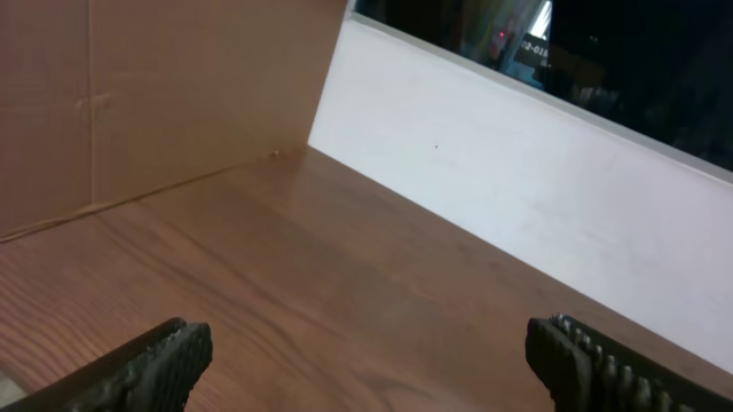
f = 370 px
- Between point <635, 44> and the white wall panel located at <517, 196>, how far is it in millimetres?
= 393
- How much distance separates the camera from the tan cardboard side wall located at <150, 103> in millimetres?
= 576
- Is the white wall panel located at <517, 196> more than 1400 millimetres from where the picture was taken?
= Nope.
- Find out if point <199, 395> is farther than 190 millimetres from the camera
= Yep.
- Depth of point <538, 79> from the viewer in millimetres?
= 834
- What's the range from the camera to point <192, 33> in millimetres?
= 577
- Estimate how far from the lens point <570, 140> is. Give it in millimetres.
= 813
